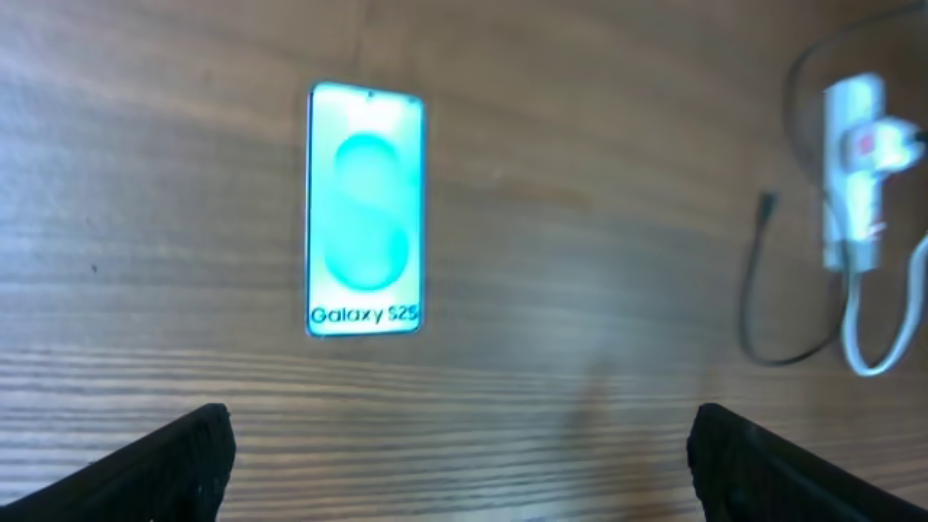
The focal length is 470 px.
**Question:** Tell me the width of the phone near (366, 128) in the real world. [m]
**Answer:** 0.069 m

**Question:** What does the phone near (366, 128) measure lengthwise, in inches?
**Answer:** 5.7 in

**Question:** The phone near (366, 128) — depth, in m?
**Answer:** 0.279 m

